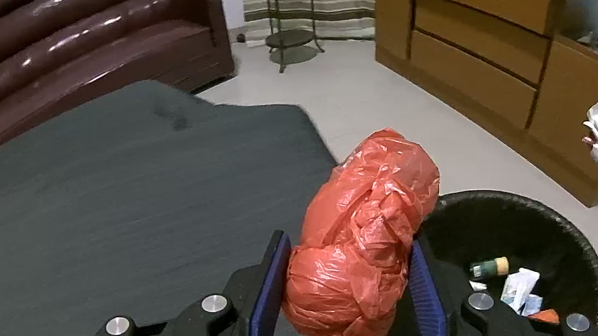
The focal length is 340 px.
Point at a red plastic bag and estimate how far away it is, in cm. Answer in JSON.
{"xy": [348, 267], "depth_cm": 10.0}
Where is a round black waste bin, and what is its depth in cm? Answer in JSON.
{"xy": [470, 226], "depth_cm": 37.1}
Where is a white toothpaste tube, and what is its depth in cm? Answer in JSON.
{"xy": [519, 285], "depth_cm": 34.4}
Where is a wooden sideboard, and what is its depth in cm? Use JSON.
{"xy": [479, 30], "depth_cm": 108.4}
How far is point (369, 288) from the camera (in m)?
0.10
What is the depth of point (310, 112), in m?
1.42
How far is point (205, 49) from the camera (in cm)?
152.6
